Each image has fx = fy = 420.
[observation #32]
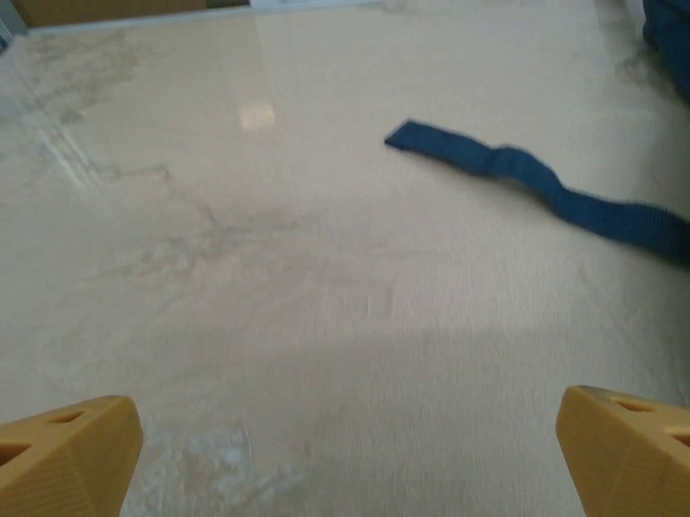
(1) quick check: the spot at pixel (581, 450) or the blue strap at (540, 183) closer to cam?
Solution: spot at pixel (581, 450)
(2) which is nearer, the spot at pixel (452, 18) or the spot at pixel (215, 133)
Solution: spot at pixel (215, 133)
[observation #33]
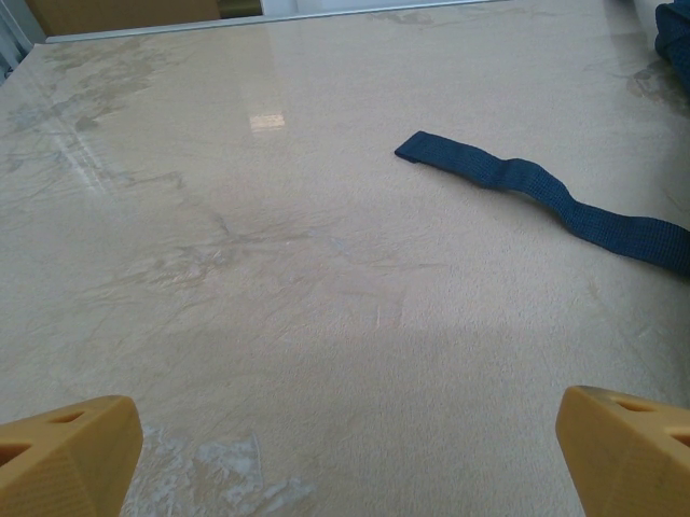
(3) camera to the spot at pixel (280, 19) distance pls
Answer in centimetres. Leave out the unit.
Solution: 36.3
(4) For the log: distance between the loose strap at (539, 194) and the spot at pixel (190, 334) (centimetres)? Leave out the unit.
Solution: 17.4
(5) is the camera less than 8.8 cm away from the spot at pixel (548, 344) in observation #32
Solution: no
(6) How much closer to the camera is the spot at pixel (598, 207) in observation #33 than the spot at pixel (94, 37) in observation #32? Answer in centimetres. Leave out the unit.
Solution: 14.4
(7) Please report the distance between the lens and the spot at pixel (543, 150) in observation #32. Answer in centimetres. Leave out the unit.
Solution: 22.6
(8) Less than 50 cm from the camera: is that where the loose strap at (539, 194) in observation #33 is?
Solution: yes
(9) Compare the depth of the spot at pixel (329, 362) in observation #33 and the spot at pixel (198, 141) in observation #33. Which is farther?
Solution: spot at pixel (198, 141) in observation #33
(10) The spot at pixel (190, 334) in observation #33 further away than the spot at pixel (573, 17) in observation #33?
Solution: no
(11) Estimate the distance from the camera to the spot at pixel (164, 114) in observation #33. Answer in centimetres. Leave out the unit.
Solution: 28.2
